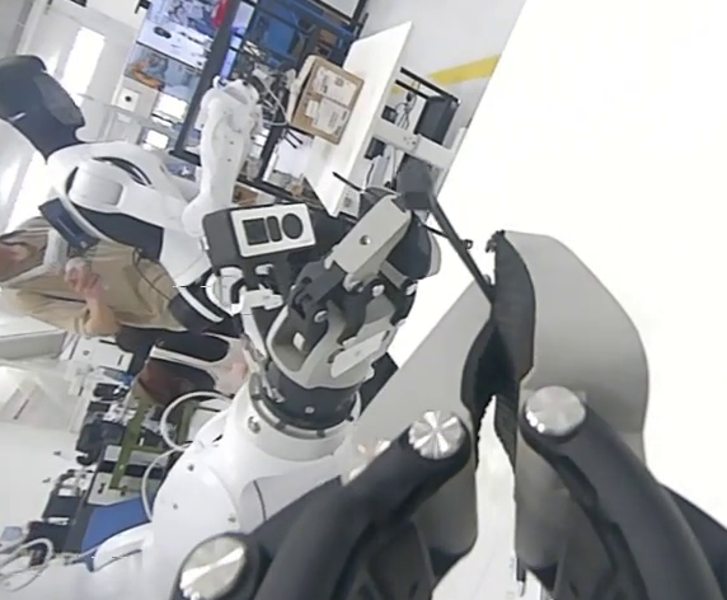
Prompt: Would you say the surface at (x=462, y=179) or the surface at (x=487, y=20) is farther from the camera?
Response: the surface at (x=487, y=20)

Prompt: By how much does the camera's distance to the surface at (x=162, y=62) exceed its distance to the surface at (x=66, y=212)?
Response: 2.98 metres

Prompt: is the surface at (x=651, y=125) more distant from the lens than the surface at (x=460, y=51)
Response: no

